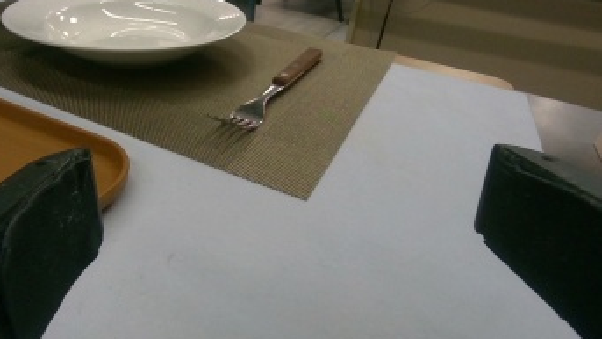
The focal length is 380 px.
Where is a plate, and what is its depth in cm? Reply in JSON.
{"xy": [134, 25], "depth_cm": 40.8}
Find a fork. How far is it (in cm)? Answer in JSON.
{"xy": [246, 116], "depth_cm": 28.4}
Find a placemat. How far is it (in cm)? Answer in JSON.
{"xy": [153, 102], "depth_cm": 29.0}
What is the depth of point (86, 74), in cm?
32.0
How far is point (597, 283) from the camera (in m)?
0.07
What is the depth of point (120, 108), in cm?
27.9
